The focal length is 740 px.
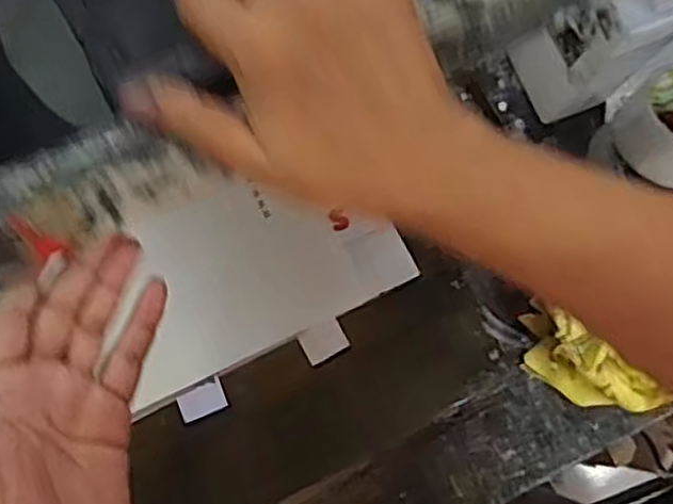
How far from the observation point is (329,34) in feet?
0.971

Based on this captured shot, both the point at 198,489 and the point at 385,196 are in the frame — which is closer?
the point at 385,196

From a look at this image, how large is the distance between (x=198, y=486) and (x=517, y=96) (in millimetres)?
542

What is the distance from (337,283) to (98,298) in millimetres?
310

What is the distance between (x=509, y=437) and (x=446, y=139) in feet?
1.302

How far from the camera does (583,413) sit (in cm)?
65.3

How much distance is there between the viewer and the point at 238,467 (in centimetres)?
85.7

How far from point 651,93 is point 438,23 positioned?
0.352 meters

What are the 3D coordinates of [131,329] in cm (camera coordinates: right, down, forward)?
(-10.3, 3.8, 36.2)

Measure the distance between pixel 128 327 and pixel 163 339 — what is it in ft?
0.849

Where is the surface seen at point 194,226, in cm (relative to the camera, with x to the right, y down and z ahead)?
(-12.4, -2.3, 62.1)

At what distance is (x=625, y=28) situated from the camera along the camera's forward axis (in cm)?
48.7

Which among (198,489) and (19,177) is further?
(198,489)

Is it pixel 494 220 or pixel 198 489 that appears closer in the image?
pixel 494 220

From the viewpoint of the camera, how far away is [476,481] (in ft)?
2.089

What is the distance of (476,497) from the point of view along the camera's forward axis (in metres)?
0.634

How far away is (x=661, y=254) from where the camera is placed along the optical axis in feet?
1.024

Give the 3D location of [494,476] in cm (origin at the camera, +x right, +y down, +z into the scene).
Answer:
(12.5, 18.2, 63.9)

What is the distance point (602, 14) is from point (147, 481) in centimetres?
65.2

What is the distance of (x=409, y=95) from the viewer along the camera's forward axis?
30.9 centimetres

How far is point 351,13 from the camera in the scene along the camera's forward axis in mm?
297
